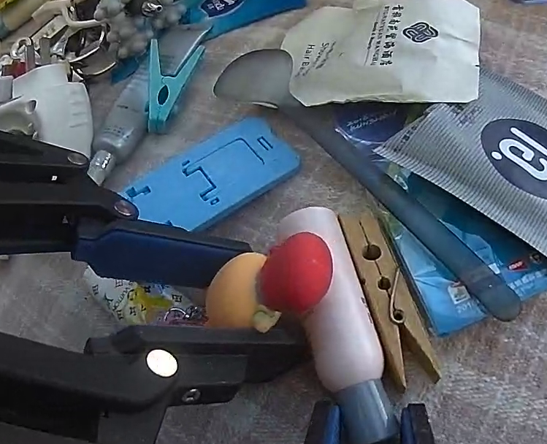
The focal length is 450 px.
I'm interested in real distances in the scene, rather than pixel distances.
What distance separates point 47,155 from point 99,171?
0.227 feet

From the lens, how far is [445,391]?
117mm

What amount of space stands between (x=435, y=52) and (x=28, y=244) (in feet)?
0.505

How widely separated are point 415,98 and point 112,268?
0.114 m

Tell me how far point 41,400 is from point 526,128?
0.542 ft

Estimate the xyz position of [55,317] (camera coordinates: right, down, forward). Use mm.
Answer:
(-99, 37, 181)

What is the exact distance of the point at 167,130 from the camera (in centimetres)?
21.0

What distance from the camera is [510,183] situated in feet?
0.409

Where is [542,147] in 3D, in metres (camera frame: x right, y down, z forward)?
(0.092, -0.030, 0.136)

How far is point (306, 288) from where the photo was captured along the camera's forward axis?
0.366 ft

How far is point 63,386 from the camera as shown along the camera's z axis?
74 millimetres

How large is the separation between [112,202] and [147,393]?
6.4cm

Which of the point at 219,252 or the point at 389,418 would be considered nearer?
the point at 389,418

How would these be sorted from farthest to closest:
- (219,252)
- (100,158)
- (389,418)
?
(100,158) > (219,252) > (389,418)

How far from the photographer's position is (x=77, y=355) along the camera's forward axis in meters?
0.081

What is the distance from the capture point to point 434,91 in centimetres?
14.8

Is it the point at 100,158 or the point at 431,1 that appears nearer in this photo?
the point at 431,1

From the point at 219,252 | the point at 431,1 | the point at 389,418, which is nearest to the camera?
the point at 389,418

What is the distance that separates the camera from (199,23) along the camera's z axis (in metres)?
0.247

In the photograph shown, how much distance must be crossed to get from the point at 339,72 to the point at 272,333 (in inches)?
4.33

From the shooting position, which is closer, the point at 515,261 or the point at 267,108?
the point at 515,261

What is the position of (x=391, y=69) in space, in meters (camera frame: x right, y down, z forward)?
(0.042, -0.059, 0.161)

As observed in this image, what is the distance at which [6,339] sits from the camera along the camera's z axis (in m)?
0.074
